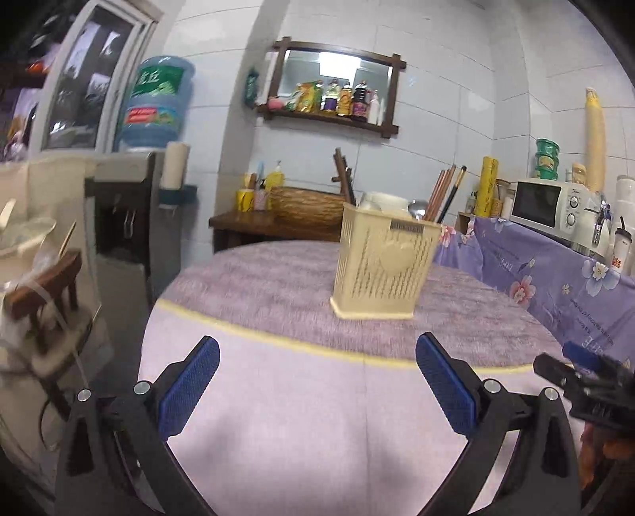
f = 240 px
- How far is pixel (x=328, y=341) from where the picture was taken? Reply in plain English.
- Pixel (x=328, y=341) appears at a camera distance of 0.286 metres.
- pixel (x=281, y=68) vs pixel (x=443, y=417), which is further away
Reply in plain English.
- When pixel (x=281, y=68) and pixel (x=443, y=417) are compared by camera distance, the farther is pixel (x=281, y=68).
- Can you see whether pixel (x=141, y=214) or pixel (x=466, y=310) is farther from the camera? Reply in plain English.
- Of pixel (x=141, y=214) and pixel (x=466, y=310), the one farther from the camera is pixel (x=141, y=214).
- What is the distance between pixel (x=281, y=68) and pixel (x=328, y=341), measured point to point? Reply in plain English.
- Taking depth into account, pixel (x=281, y=68) and pixel (x=328, y=341) are 1.457 metres apart.
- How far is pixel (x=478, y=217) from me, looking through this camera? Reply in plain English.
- The distance from the camera to pixel (x=478, y=217) comes out to 1.101 metres.
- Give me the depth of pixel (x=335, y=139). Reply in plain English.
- From the viewpoint of this photo, pixel (x=335, y=139) is 1.210 metres away.
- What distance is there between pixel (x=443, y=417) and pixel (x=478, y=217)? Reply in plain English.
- In the real scene, pixel (x=443, y=417) and pixel (x=478, y=217) are separated by 1.260 metres, point to point.
